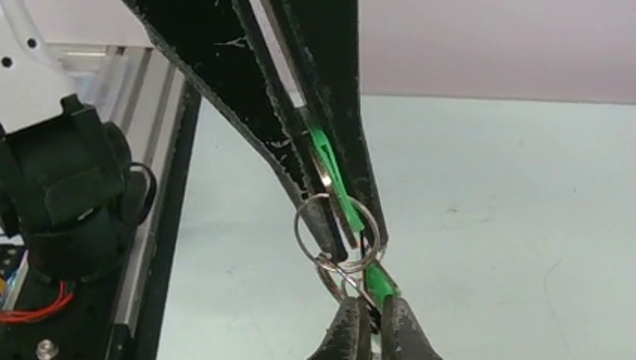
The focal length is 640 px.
1. Point x=376, y=330 or the green tag at x=329, y=174: which one is farther away from the camera? Use a full sentence.
Between point x=376, y=330 and the green tag at x=329, y=174, the one lying at greater depth is the green tag at x=329, y=174.
2. Kindly provide the distance between point x=472, y=106 and the green tag at x=329, y=174. Use a full sentence.
The actual distance between point x=472, y=106 and the green tag at x=329, y=174 is close to 579 millimetres.
3. Report the depth value at point x=580, y=103. Use a full sentence.
From the lens, point x=580, y=103 is about 699 millimetres away.
4. need distance point x=376, y=330 to point x=358, y=228
Use a full sentence.
In the real scene, point x=376, y=330 and point x=358, y=228 are separated by 35 millimetres, point to point.
5. Point x=358, y=228 or point x=574, y=179, which one's closer? Use a full sentence.
For point x=574, y=179 versus point x=358, y=228, closer to the camera is point x=358, y=228.
6. Is point x=472, y=106 set back farther from the camera than point x=566, y=249?
yes
7. How far would I have to move to get from point x=580, y=103 to point x=566, y=249 in a straight line? Use a full sentence.
The vector from point x=580, y=103 to point x=566, y=249 has a length of 228 millimetres.
